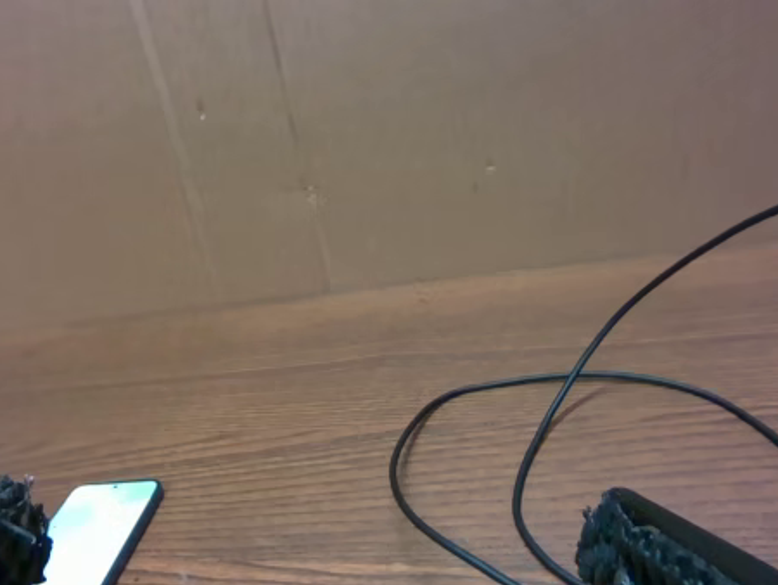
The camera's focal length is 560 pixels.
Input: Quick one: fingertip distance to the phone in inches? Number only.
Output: 13.5
